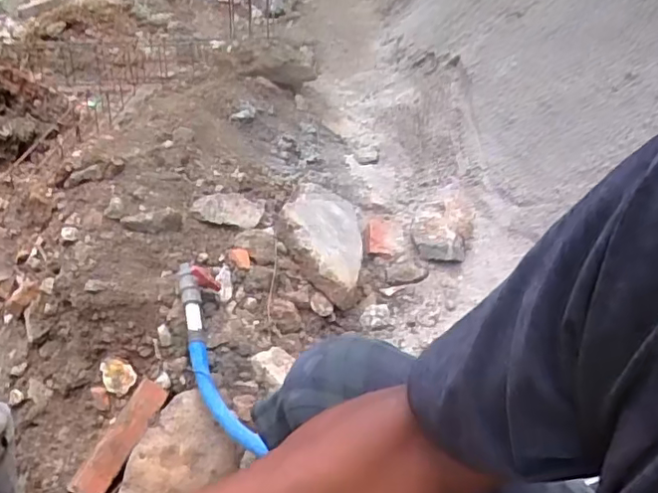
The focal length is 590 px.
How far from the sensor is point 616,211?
0.24 m

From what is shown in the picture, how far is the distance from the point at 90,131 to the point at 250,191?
1.23m

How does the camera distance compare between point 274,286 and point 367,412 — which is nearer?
point 367,412

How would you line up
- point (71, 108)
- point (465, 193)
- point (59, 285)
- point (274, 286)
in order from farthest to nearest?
point (71, 108)
point (465, 193)
point (274, 286)
point (59, 285)

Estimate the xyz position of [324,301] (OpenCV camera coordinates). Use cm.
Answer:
(-1.0, 10.1, 107.8)

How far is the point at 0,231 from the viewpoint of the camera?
1.11m

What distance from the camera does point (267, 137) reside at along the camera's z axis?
4.762ft

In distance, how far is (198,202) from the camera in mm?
1066

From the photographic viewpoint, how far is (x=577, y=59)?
137.0cm

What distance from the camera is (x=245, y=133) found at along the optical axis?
142.9 centimetres

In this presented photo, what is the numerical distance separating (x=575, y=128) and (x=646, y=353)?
3.810 ft

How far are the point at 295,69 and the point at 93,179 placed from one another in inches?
30.29

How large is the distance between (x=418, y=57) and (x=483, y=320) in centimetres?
175.7

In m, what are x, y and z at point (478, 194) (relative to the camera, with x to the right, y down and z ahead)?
(0.325, -0.114, 1.309)

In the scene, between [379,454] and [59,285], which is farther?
[59,285]

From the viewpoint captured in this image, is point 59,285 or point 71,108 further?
point 71,108

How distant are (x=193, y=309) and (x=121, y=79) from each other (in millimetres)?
1799

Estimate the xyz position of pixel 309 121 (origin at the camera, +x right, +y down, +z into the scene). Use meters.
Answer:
(-0.055, -0.338, 1.585)

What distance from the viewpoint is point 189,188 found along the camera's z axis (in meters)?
1.10

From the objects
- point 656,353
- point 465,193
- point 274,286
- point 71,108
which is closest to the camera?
point 656,353

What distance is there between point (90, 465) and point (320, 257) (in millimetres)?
521

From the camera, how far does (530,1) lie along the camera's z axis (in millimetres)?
1671

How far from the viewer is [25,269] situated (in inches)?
40.03
